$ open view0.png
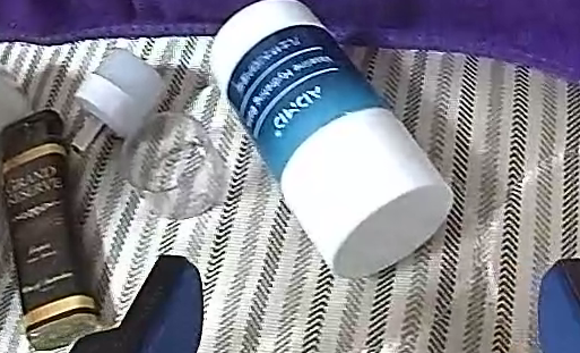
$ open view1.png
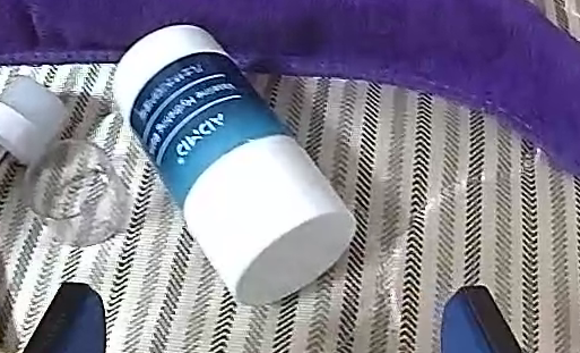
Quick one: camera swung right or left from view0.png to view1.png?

right

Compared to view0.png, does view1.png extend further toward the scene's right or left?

right

